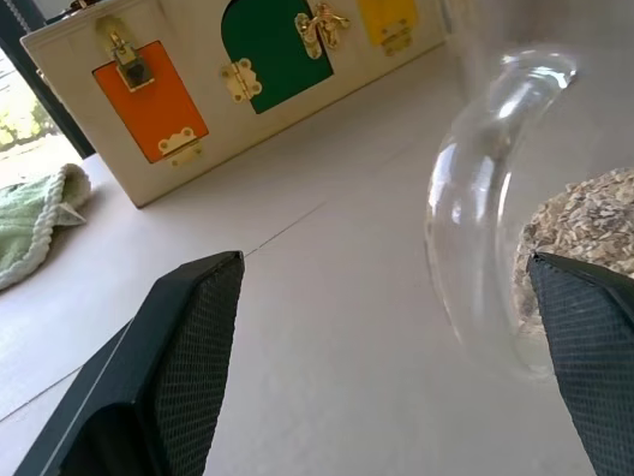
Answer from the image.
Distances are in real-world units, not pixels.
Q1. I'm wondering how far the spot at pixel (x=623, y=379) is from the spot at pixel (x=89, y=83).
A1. In the real scene, the spot at pixel (x=89, y=83) and the spot at pixel (x=623, y=379) are separated by 32.5 cm, point to point.

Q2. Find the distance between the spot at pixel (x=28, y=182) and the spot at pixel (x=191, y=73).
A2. The spot at pixel (x=28, y=182) and the spot at pixel (x=191, y=73) sit about 18.0 cm from each other.

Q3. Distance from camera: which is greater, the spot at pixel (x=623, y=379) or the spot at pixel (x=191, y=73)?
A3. Ranking the spot at pixel (x=623, y=379) and the spot at pixel (x=191, y=73) by depth, the farther comes out as the spot at pixel (x=191, y=73).

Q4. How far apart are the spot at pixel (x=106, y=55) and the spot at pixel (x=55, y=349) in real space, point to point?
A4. The distance of the spot at pixel (x=106, y=55) from the spot at pixel (x=55, y=349) is about 18.1 cm.

